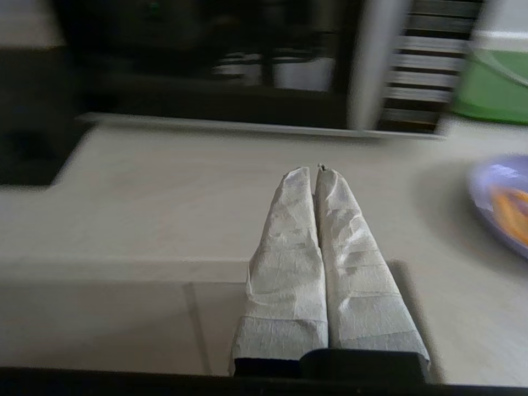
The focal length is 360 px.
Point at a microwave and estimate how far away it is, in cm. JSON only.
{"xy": [298, 66], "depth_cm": 42.6}
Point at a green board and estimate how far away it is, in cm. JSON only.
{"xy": [494, 99], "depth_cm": 58.3}
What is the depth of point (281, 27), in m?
0.40
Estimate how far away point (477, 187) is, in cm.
41.6
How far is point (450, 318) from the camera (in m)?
0.31
